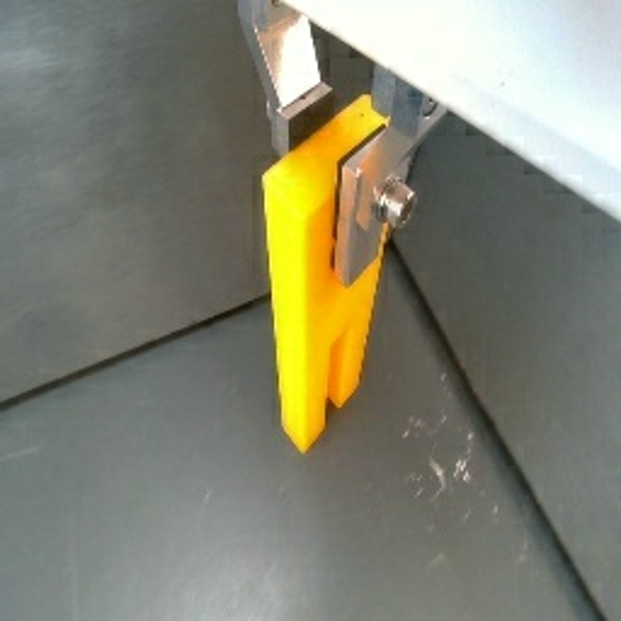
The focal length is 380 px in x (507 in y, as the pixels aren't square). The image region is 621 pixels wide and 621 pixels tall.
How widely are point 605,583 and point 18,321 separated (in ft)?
1.141

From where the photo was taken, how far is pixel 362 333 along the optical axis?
21.8 centimetres

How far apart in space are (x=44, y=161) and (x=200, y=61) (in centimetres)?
10.5

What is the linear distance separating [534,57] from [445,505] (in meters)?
0.202

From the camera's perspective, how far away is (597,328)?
205mm

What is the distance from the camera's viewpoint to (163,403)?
0.821 feet

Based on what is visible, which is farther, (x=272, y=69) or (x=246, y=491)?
(x=246, y=491)

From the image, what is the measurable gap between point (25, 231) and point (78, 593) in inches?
6.34

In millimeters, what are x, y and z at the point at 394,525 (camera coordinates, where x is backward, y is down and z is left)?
(-217, 91, -52)

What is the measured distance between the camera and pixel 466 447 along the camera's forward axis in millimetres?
237

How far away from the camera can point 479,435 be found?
0.240m

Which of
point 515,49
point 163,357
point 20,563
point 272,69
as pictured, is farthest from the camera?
point 163,357

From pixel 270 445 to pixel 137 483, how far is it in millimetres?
82

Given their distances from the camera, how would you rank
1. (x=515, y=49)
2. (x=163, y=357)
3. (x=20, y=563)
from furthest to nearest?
1. (x=163, y=357)
2. (x=20, y=563)
3. (x=515, y=49)

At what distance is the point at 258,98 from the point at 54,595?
251 mm

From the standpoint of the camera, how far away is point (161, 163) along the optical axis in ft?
0.807

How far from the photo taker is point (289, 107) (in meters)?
0.131

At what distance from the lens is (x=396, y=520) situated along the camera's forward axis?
21.8 centimetres

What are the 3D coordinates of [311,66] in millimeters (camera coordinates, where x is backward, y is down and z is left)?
(-132, -64, -3)

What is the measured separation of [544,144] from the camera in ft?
0.209

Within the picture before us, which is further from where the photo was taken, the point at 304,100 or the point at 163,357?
the point at 163,357

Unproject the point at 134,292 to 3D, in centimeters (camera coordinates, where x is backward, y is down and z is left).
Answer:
(-25.3, -1.0, 11.3)

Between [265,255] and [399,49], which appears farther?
[265,255]
